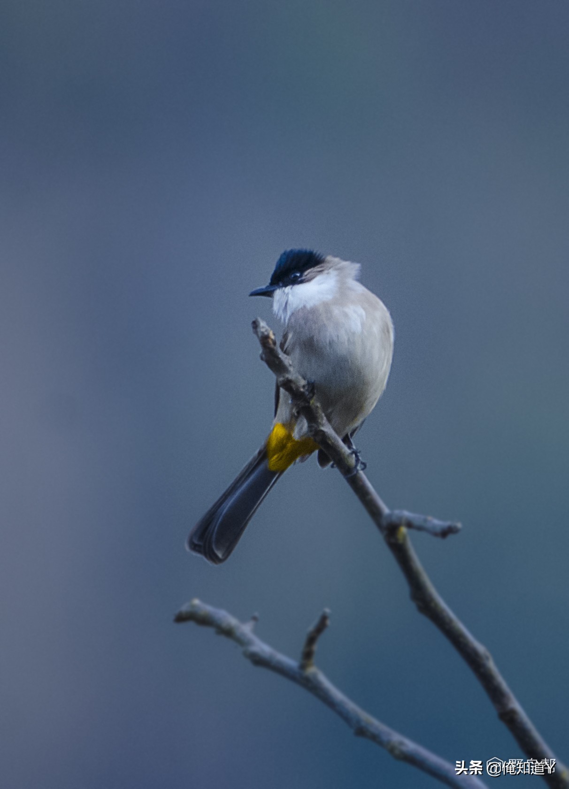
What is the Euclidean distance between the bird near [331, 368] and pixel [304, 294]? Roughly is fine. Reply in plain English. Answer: About 5 cm apart.
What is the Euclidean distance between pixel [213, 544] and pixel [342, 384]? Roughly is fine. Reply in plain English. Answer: About 11 cm apart.
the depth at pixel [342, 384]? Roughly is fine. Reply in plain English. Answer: That's 54 cm.
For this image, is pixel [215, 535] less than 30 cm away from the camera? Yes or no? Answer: no
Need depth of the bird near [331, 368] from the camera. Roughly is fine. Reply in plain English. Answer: 54 cm from the camera.
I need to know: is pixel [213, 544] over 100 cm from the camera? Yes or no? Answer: no
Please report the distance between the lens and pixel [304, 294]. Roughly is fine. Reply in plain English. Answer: It's roughly 56 cm from the lens.
